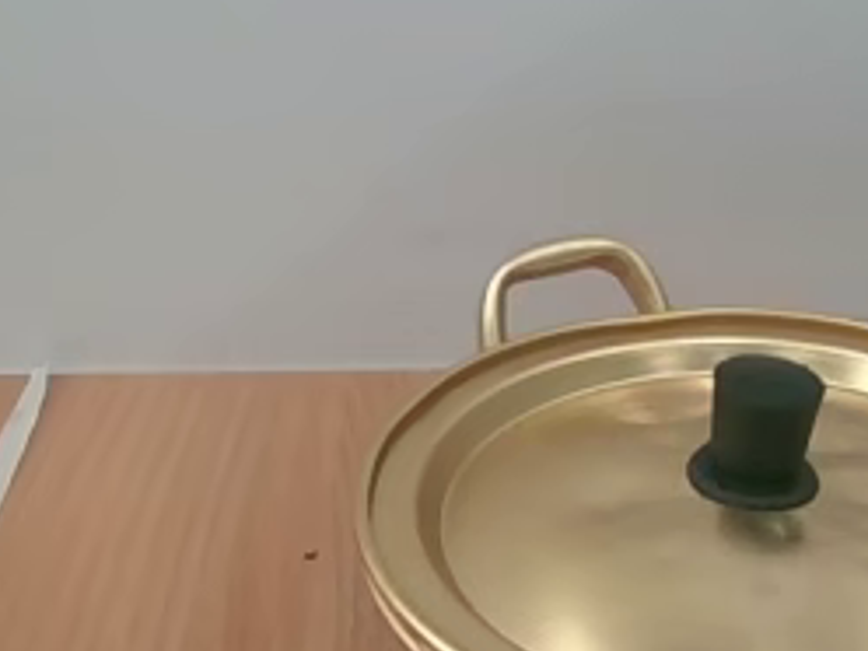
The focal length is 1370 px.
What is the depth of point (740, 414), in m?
0.273
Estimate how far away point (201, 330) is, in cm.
49.1
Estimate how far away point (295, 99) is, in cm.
45.0
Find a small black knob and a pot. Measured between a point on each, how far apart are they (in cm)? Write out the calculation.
Small black knob: at (754, 463), depth ≈ 27.8 cm
Pot: at (775, 600), depth ≈ 25.8 cm
Difference across the image ≈ 2.5 cm
Depth difference = 27.8 - 25.8 = 2.0 cm
Distance = √(difference across the image² + depth difference²) = √(2.5² + 2.0²) = 3.2 cm
